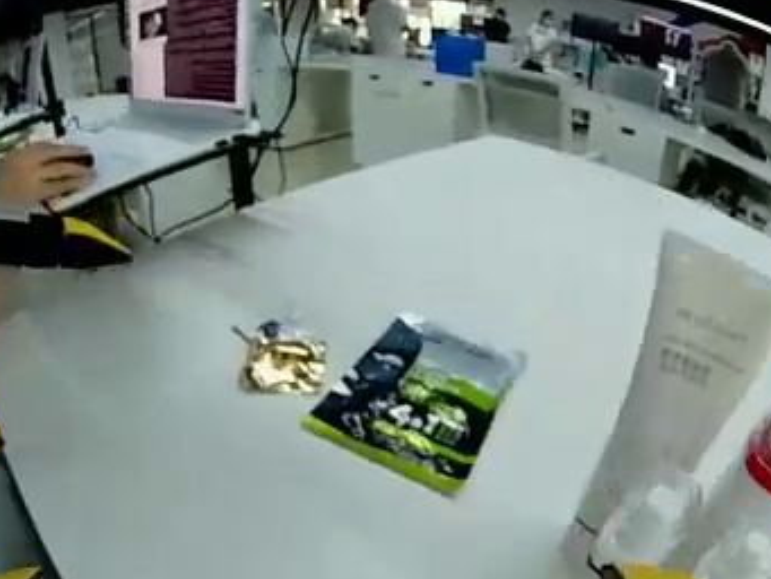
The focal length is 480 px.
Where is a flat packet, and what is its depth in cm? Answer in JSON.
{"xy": [419, 405], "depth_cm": 34.0}
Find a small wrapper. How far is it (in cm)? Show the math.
Pixel: (281, 356)
Opposite edges: (244, 355), (325, 358)
Size in the image = √((325 − 244)² + (358 − 355)²) = 81 px
Real size ≈ 6.7 cm
Distance = focal length × real size / size in the image = 480 × 6.7 / 81 = 39.7 cm
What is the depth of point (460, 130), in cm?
227.7
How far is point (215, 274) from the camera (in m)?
0.508
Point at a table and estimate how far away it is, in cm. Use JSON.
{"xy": [290, 564], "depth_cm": 25.1}
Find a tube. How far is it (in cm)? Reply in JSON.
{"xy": [683, 367], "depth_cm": 15.0}
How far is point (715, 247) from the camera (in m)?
0.580
